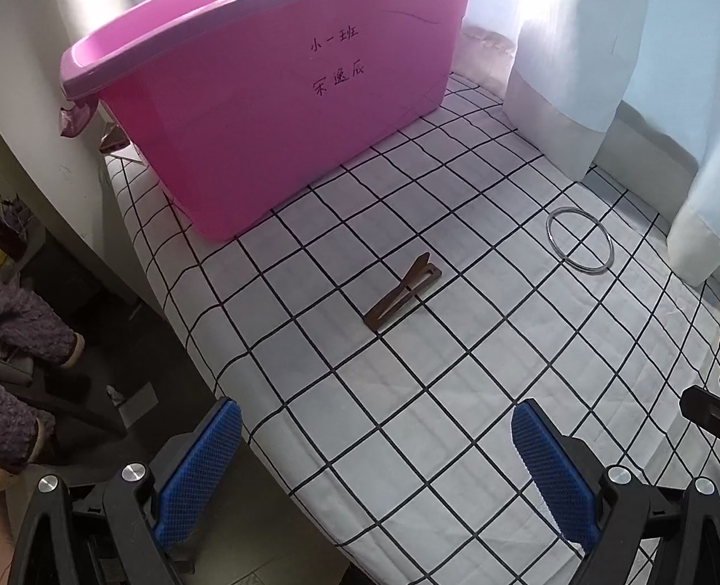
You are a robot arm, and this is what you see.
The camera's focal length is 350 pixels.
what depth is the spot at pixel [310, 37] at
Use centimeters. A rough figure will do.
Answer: 17
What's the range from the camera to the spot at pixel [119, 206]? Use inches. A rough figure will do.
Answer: 13
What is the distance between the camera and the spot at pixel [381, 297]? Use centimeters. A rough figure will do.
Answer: 25
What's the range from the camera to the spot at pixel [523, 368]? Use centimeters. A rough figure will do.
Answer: 22
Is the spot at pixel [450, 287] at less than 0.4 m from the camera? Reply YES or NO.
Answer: YES
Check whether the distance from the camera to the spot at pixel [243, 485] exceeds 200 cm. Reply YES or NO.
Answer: NO
